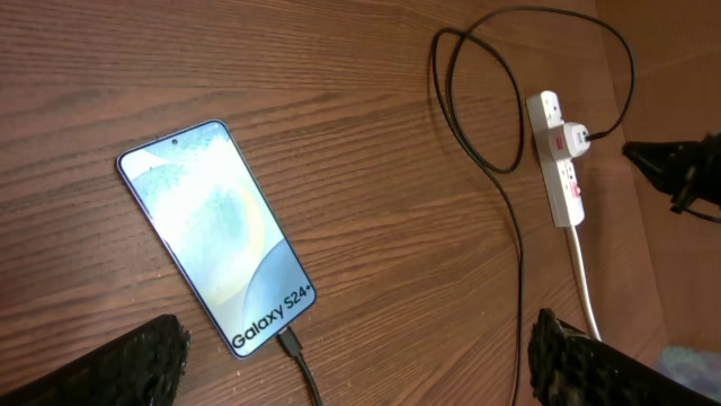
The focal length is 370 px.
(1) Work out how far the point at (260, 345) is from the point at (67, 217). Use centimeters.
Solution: 15 cm.
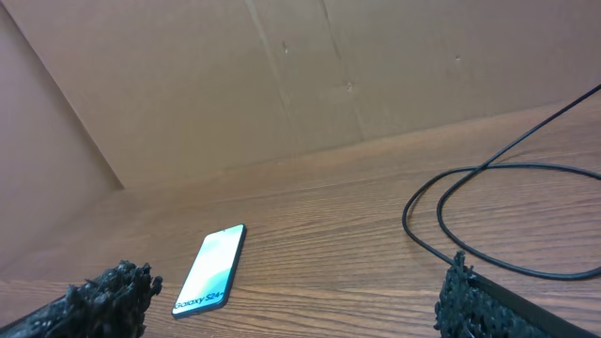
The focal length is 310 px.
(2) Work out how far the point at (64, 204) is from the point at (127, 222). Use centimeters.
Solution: 36 cm.
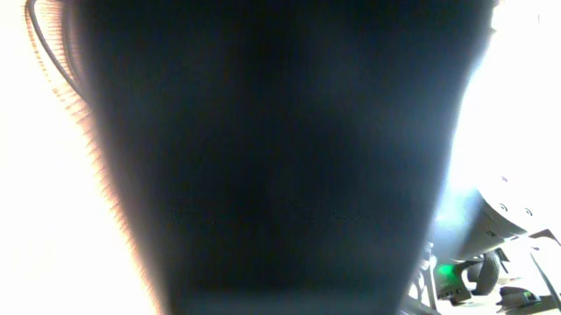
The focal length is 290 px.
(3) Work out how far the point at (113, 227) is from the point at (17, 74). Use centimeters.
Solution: 15 cm.
